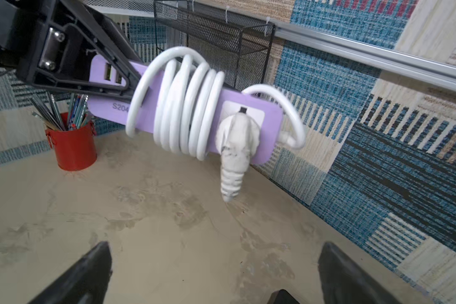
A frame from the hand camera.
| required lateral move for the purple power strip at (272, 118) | right |
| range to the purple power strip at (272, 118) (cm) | 17 |
